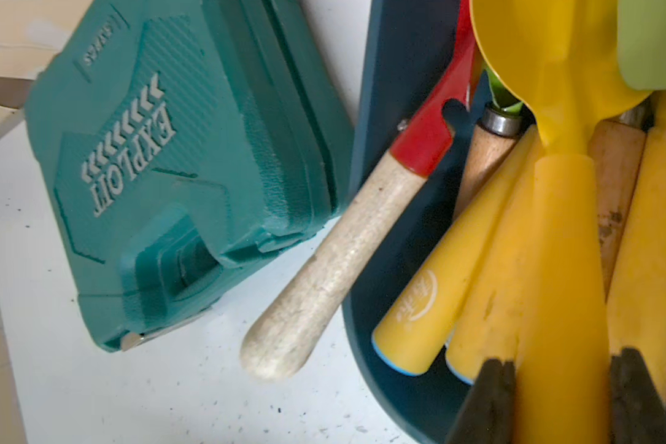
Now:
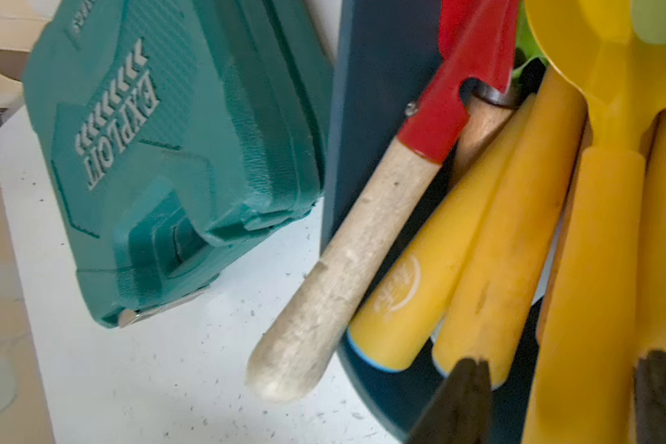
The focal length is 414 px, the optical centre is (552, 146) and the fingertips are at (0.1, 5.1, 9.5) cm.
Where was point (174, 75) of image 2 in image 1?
[192, 107]
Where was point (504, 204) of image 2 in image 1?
[508, 223]
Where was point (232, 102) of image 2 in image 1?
[252, 133]
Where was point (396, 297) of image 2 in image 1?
[415, 308]
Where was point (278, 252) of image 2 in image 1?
[282, 272]
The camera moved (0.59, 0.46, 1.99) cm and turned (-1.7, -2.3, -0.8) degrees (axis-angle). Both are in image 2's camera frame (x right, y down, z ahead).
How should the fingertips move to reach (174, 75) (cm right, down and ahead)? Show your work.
Same point in image 1: (192, 107)
Lens distortion: small
With the camera's turn undone = (192, 107) rotated by (1.7, 2.3, 0.8) degrees = (220, 91)
Shift in x = 220 − 174 = 46 px
Pixels from centre = 220 − 552 = -332 px
Depth = (focal length × move right − pixels from centre × move ahead) ÷ shift = (414 × 0.59 − (-332) × 1.99) ÷ 46 = (244.26 − (-660.68)) ÷ 46 = 904.94 ÷ 46 = 19.7 cm
Right of the camera ≈ -18.1 cm
Down from the camera ≈ -3.2 cm
Offset = (right, down, depth) − fingertips = (-18.1, -3.2, 19.7) − (0.1, 5.1, 9.5) = (-18.2, -8.3, 10.2) cm
If I closed now, would that point be between the fingertips? no
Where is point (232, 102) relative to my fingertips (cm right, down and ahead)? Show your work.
Same point in image 1: (252, 133)
Lens distortion: small
With the camera's turn undone = (252, 133) rotated by (1.7, 2.3, 0.8) degrees = (277, 117)
Shift in x = 277 − 232 = 45 px
Pixels from centre = 277 − 552 = -275 px
Depth = (focal length × move right − pixels from centre × move ahead) ÷ shift = (414 × 0.59 − (-275) × 1.99) ÷ 45 = (244.26 − (-547.25)) ÷ 45 = 791.51 ÷ 45 = 17.6 cm
Right of the camera = (x − centre x) × depth ÷ focal length = (232 − 552) × 17.6 ÷ 414 = -13.6 cm
Down from the camera = (y − centre y) × depth ÷ focal length = (102 − 146) × 17.6 ÷ 414 = -1.9 cm
Offset = (right, down, depth) − fingertips = (-13.6, -1.9, 17.6) − (0.1, 5.1, 9.5) = (-13.7, -7.0, 8.1) cm
If I closed now, would that point be between the fingertips? no
